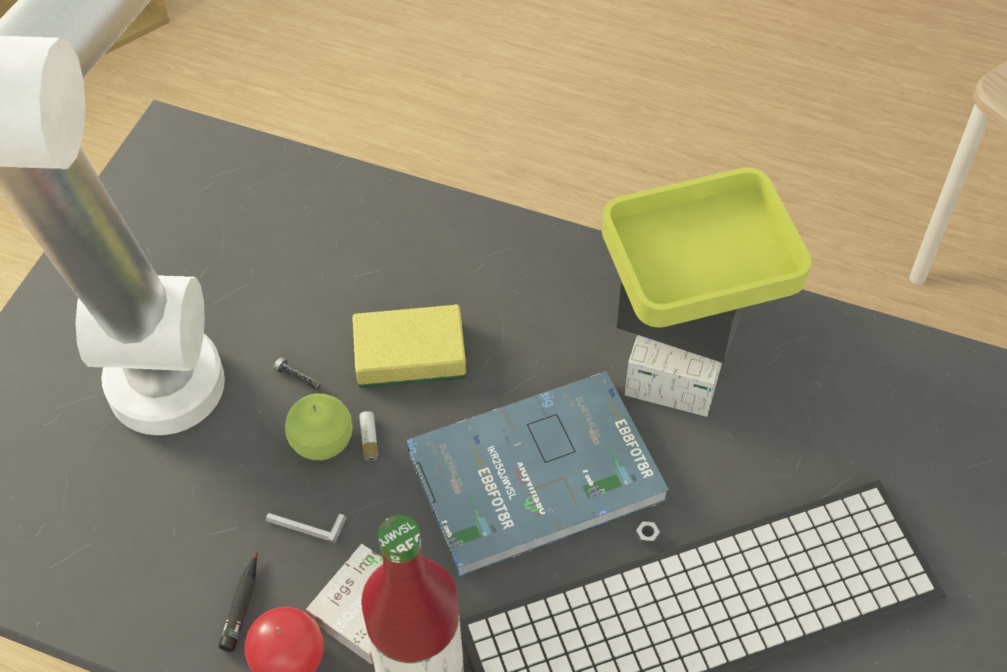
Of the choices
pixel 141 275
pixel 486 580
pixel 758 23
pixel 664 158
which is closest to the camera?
pixel 141 275

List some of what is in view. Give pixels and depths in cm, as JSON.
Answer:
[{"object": "marker", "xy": [239, 607], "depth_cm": 128.9}, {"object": "book", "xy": [535, 472], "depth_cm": 135.8}]

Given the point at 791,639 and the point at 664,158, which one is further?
the point at 664,158

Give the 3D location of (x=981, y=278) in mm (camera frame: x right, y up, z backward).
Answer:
(834, 99, -2447)

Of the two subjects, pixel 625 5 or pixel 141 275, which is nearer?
pixel 141 275

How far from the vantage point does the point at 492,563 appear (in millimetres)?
1327

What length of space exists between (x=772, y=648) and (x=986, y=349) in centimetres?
42.2

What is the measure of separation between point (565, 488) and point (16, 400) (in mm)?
570

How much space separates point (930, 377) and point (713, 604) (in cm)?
35.6

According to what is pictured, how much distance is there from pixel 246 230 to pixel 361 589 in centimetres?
47.0

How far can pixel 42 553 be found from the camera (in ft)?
4.391

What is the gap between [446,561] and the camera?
1.330 m

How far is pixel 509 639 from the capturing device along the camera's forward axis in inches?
49.88

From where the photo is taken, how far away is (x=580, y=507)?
1336 millimetres

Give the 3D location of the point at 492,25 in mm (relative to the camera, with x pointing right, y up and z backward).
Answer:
(-23, 623, -2817)

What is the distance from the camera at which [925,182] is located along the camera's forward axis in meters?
2.574

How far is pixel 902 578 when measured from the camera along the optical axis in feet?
4.263

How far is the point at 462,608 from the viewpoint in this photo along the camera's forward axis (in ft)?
4.273
